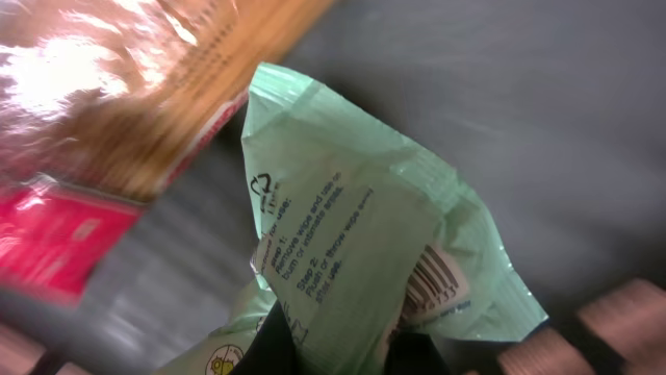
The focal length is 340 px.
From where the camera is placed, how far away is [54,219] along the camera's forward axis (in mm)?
110

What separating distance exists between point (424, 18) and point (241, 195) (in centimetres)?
9.1

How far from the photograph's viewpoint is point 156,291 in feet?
0.513

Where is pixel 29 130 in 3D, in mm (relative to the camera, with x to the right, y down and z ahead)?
(-82, -15, 90)

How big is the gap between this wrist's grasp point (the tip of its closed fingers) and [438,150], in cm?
7.0

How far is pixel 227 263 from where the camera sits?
0.485ft

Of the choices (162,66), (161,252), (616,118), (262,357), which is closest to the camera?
(262,357)

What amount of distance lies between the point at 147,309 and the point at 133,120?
0.106 meters

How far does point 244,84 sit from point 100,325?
149 mm

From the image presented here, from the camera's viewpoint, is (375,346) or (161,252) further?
(161,252)

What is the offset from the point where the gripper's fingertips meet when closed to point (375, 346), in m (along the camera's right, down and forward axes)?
(0.009, -0.004, -0.031)

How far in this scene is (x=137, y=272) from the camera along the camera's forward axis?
6.02 inches

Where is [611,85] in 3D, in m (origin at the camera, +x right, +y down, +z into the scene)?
(0.094, -0.035, 0.114)

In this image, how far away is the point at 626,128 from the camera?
0.119 metres

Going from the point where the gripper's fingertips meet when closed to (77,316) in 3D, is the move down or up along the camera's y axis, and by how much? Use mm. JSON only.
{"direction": "down", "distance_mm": 29}

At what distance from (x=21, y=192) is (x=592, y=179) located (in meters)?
0.193

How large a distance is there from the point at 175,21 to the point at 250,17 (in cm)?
1.9

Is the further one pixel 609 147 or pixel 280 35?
pixel 609 147

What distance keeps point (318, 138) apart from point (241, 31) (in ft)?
0.117

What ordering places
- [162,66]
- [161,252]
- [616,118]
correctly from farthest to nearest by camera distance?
[161,252]
[616,118]
[162,66]

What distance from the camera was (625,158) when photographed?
0.123m

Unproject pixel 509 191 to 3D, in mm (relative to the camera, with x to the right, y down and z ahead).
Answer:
(68, 1, 131)

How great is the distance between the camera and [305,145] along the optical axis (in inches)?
3.50

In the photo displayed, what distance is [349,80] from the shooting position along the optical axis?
0.383 feet

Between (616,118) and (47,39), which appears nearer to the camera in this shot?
(47,39)

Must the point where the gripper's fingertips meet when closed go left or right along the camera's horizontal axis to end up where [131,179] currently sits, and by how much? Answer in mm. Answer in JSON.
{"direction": "left", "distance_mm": 66}

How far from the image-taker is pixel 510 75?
115mm
